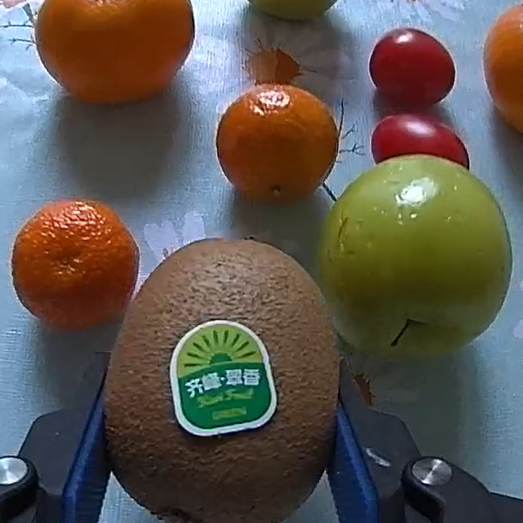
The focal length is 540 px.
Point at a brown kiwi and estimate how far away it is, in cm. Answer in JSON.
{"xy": [224, 483], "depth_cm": 8.6}
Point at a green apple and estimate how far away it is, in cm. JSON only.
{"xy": [413, 243], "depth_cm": 11.7}
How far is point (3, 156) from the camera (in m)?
0.187
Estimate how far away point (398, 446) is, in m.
0.084
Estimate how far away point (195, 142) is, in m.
0.188
